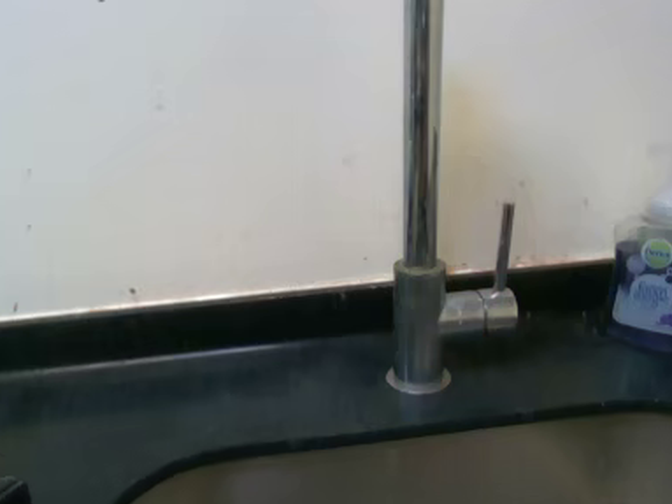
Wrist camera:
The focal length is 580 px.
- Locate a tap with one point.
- column 418, row 195
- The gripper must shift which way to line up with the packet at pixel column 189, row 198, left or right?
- Not found.
